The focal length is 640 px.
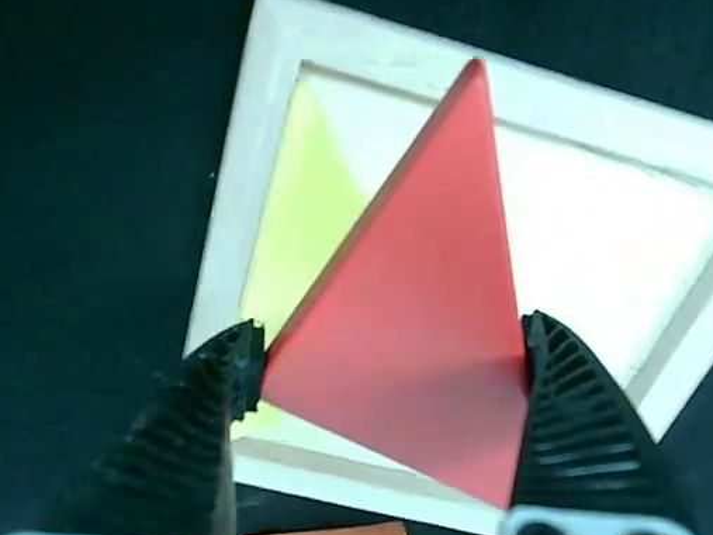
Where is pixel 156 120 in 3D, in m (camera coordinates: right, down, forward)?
(-0.042, -0.031, 0.133)

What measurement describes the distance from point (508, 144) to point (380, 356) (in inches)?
2.08

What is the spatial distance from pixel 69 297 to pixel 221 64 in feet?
0.223

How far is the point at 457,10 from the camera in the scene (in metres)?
0.123

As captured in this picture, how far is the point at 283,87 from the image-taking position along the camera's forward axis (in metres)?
0.126

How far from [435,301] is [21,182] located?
9.3cm

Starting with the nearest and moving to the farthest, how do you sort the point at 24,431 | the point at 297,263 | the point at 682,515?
the point at 682,515 → the point at 297,263 → the point at 24,431

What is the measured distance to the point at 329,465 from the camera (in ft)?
0.593

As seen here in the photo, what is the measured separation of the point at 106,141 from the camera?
0.135m

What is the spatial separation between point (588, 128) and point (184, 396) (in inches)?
3.71

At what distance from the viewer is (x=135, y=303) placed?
155 millimetres

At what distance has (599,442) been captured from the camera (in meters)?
0.093

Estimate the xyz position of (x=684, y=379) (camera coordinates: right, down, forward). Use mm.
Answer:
(85, 29, 166)

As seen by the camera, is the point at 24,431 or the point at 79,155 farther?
the point at 24,431

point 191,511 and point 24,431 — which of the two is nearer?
point 191,511

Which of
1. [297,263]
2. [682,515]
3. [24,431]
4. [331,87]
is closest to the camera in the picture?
[682,515]

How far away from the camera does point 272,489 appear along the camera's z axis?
181mm

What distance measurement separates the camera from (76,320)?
15.7 centimetres

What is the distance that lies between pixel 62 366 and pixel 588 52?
0.470 feet

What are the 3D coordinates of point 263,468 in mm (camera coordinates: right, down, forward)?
(-25, 55, 177)

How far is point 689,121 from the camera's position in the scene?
0.432 feet

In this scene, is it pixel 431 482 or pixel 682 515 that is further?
pixel 431 482
